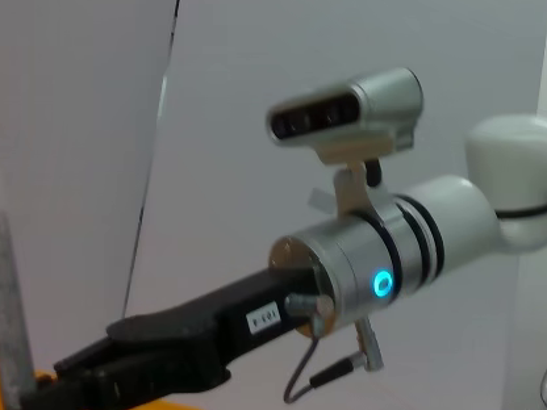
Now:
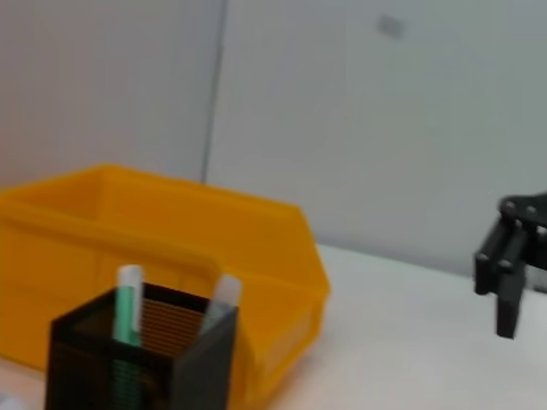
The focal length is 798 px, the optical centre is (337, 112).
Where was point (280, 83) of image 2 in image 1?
[204, 265]
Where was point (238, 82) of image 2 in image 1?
[158, 263]
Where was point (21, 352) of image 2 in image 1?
out of view
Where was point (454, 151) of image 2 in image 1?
[395, 344]
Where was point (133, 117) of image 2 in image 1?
[27, 303]
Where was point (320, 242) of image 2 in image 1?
out of view
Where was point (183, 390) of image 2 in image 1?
out of view
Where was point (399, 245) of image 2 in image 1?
out of view
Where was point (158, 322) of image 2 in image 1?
out of view
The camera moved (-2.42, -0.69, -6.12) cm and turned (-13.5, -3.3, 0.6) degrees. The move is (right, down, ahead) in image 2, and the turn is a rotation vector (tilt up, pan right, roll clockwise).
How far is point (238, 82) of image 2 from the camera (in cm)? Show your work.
Same point in image 1: (158, 263)
Lens distortion: small
Corrected for the turn = (158, 263) rotated by (13.5, 3.3, -0.6) degrees = (209, 74)
Parallax in x = 209 - 238 = -29 px
Pixels from centre = 209 - 337 = -128 px
Depth = (focal length * move right - pixels from centre * move ahead) / parallax = (798 * (-2.42) - (-128) * (-6.12)) / (-29) = (-1931.16 - 783.36) / (-29) = -2714.52 / (-29) = 93.6 cm
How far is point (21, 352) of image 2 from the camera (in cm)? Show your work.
Same point in image 1: out of view, so can't triangulate
Estimated depth ≈ 56.3 cm
